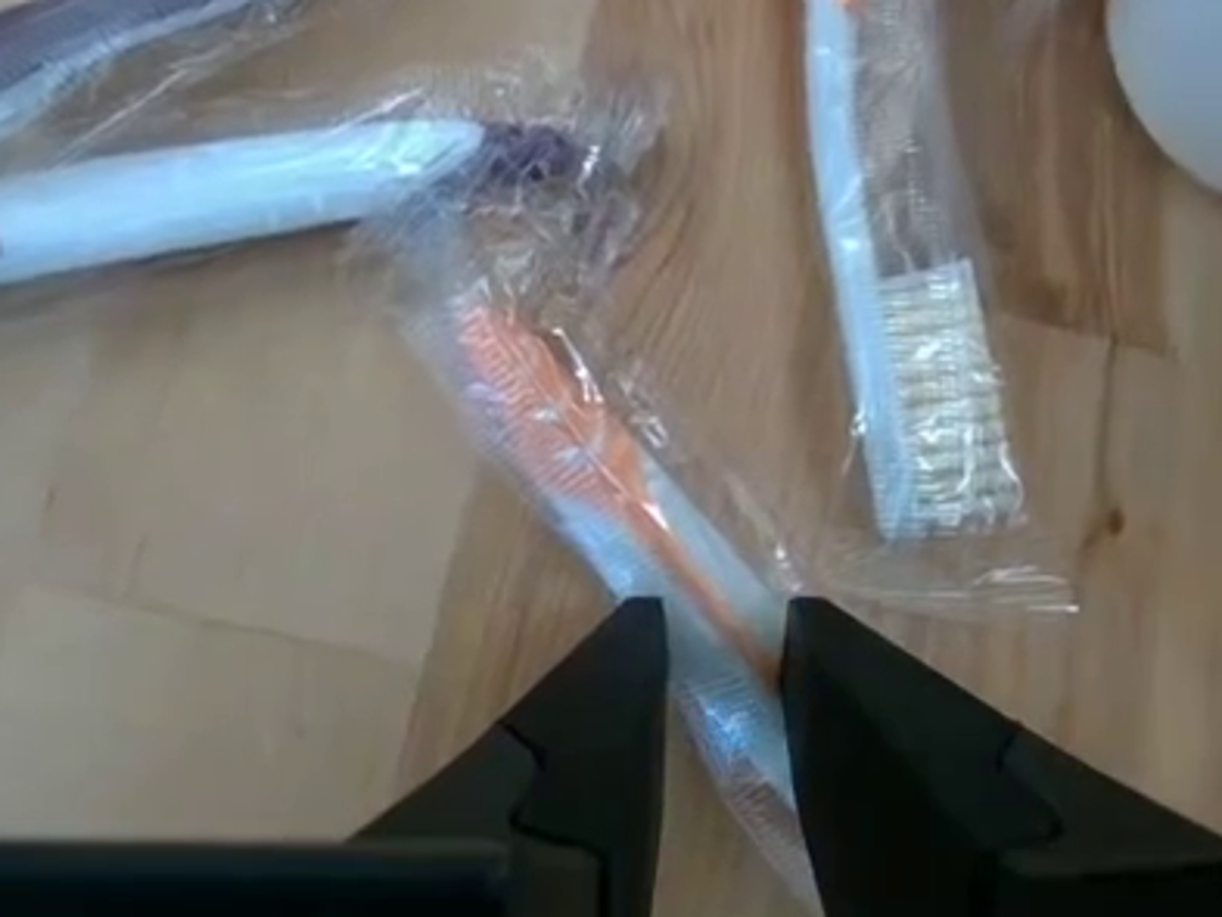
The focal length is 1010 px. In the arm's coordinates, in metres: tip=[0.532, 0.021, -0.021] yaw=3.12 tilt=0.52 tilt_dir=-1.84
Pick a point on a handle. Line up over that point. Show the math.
Handle: at (679, 576)
Going straight down, the gripper lands at: (729, 637)
Gap right in the picture ≈ -0.006 m
Gap up in the picture ≈ 0.007 m
Picture right, in the arm's axes = (cos(yaw), sin(yaw)) = (cos(3.12), sin(3.12)) = (-1.000, 0.022)
Picture up, in the arm's axes = (-sin(yaw), cos(yaw)) = (-0.022, -1.000)
Move = gap right * picture right + gap up * picture up = -0.006 * (-1.000, 0.022) + 0.007 * (-0.022, -1.000) = (0.006, -0.007) m
Target = tip + move = (0.532, 0.021) + (0.006, -0.007) = (0.538, 0.014) m
Distance to move = sqrt(0.006^2 + (-0.007)^2) = 0.009 m
Lined up to begin with (within 0.02 m)? 0.009 < 0.02, so yes
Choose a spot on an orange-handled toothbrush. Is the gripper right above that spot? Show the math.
Orange-handled toothbrush: at (567, 449)
Going straight down, the gripper lands at: (729, 637)
Gap right in the picture ≈ -0.017 m
Gap up in the picture ≈ 0.021 m
Picture right, in the arm's axes = (cos(yaw), sin(yaw)) = (cos(3.12), sin(3.12)) = (-1.000, 0.022)
Picture up, in the arm's axes = (-sin(yaw), cos(yaw)) = (-0.022, -1.000)
Move = gap right * picture right + gap up * picture up = -0.017 * (-1.000, 0.022) + 0.021 * (-0.022, -1.000) = (0.017, -0.021) m
Target = tip + move = (0.532, 0.021) + (0.017, -0.021) = (0.549, 0.000) m
Distance to move = sqrt(0.017^2 + (-0.021)^2) = 0.027 m
Lined up (within 0.02 m)? 0.027 >= 0.02, so no
